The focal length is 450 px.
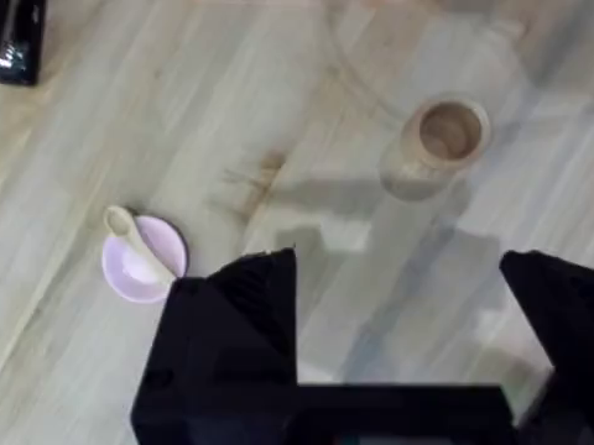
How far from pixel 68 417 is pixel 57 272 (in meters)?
0.136

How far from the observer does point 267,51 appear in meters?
0.404

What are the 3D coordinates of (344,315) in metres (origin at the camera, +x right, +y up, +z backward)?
(0.041, -0.081, -0.390)

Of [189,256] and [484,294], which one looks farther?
[189,256]

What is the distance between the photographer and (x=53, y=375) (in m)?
0.422

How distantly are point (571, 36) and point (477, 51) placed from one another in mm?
76

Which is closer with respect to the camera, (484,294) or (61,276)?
(484,294)

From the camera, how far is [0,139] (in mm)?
432

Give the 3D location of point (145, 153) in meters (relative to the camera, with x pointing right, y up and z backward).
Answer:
(-0.139, 0.063, -0.415)

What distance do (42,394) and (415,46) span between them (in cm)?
46.5

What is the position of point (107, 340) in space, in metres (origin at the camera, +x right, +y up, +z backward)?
(-0.176, -0.109, -0.416)

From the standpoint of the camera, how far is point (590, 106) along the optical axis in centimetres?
37.2

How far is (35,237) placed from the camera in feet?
1.399

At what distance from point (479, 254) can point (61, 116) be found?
399 mm

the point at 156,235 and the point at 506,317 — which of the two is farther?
the point at 156,235

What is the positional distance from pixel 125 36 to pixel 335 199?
0.248 m

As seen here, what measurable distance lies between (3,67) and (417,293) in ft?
1.407

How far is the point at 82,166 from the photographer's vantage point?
0.422 meters

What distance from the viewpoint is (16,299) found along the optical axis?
0.428 m

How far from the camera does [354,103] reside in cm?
39.4

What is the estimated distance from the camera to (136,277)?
0.408 m
